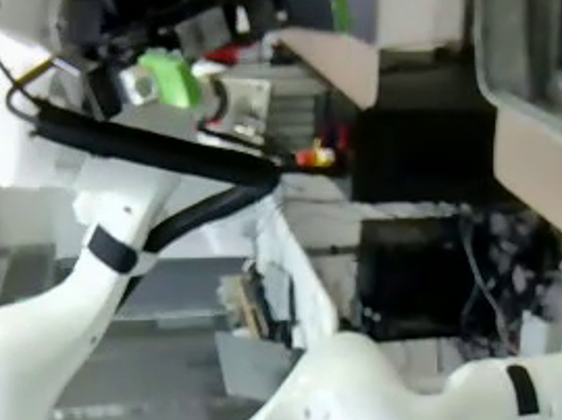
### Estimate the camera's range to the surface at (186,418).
13.8 feet

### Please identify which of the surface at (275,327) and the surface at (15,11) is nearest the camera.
the surface at (15,11)

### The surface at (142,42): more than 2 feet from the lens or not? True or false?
false

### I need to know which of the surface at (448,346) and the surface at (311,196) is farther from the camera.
the surface at (448,346)

